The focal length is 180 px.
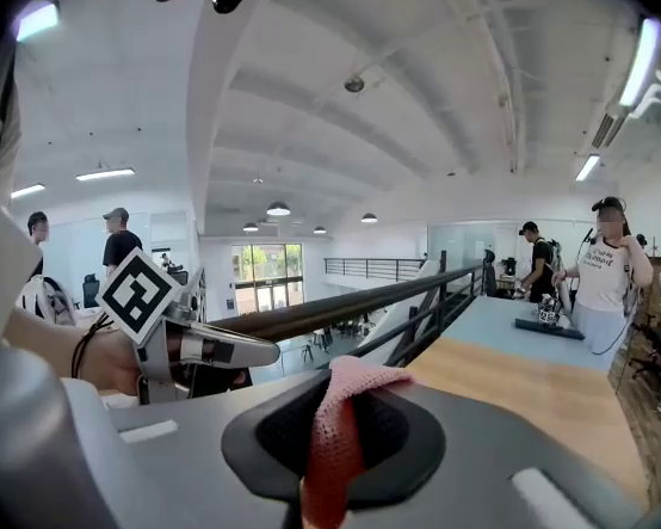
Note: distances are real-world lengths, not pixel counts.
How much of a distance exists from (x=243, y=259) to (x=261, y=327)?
7.38 m

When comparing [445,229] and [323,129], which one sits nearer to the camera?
[323,129]

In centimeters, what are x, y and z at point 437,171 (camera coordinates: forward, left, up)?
(463.1, -313.9, 283.2)

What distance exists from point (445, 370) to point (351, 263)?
7.02 m

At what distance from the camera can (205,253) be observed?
244.46 inches

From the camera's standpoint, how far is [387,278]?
652.2 cm

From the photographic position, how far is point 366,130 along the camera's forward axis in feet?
10.77

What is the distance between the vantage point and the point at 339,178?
5.34m

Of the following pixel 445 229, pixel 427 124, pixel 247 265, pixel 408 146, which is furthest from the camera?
pixel 247 265

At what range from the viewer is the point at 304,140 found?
11.590ft

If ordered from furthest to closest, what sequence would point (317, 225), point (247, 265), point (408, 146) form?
1. point (317, 225)
2. point (247, 265)
3. point (408, 146)

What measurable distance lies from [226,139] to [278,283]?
18.808ft

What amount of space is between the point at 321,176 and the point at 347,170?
795 mm

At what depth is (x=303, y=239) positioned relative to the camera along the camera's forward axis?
301.60 inches

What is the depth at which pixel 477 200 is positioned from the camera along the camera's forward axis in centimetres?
414.5

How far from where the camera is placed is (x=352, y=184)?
575.4 cm

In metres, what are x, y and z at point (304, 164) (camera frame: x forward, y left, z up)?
(4.347, 0.665, 2.572)

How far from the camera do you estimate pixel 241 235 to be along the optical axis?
669.7 cm

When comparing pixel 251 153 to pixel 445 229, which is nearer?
pixel 251 153

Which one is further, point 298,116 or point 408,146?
point 408,146

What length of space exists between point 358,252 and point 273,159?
4.68 meters

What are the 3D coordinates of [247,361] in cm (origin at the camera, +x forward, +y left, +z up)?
(15.6, 8.3, -9.4)

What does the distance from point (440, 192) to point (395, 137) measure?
251.9cm
